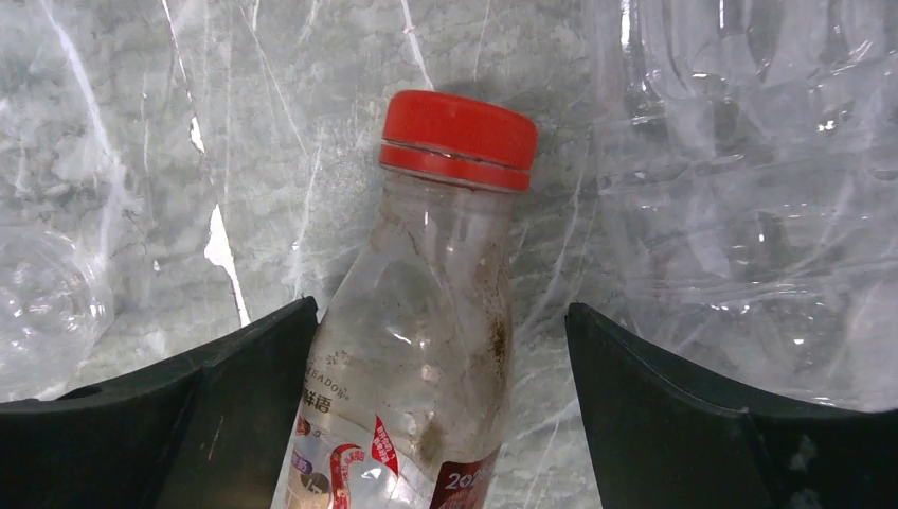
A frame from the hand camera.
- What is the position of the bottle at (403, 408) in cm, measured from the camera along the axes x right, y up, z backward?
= (-1.4, -4.1, -11.9)
